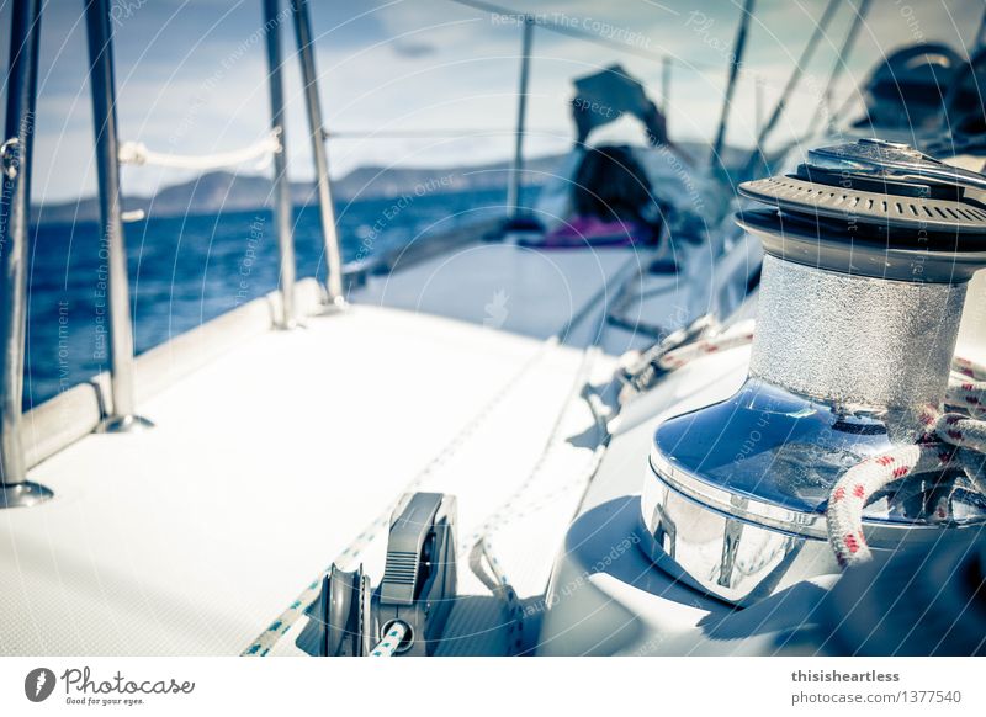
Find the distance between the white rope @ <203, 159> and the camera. 2704 mm.
